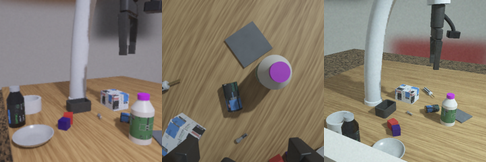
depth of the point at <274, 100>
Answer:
33.4cm.
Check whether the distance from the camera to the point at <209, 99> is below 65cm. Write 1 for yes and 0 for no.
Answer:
1
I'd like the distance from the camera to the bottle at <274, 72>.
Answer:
20.4cm.
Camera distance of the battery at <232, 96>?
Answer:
30.3cm.
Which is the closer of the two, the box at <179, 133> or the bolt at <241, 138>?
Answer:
The box.
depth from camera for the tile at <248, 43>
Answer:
32.4cm.
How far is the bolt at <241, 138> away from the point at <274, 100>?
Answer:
11.9cm.
